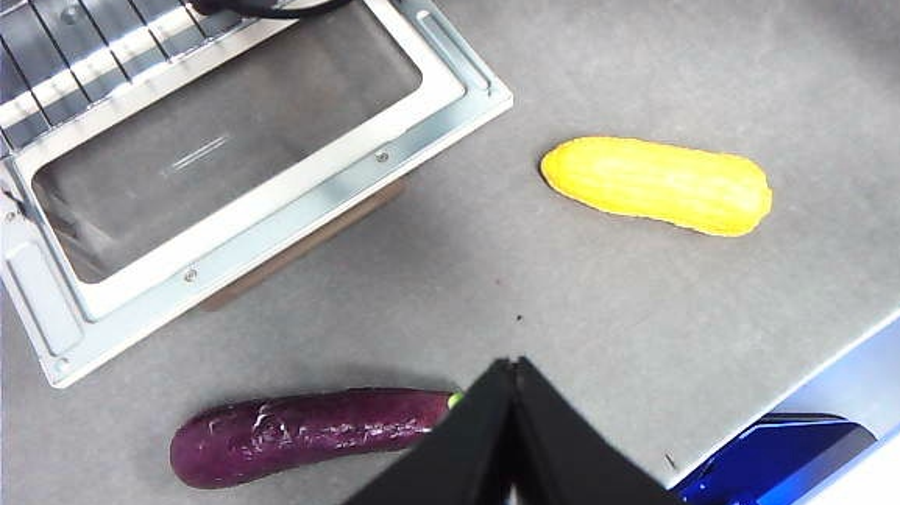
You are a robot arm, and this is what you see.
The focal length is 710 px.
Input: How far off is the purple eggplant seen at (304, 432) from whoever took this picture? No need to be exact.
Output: 364 mm
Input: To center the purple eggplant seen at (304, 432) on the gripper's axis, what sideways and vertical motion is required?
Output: left 106 mm / down 150 mm
